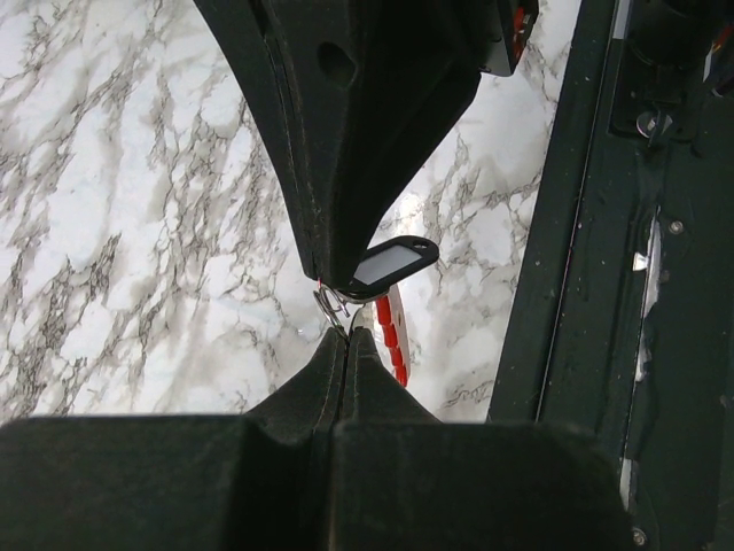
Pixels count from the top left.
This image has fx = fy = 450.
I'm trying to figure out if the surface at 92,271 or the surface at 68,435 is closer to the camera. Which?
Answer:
the surface at 68,435
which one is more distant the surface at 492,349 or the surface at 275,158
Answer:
the surface at 492,349
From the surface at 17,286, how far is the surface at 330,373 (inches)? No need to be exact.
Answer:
roughly 19 inches
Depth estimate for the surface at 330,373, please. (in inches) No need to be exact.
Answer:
roughly 4 inches
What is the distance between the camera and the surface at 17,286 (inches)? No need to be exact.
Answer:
roughly 17 inches
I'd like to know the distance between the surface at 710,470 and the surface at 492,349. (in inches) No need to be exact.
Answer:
roughly 7 inches
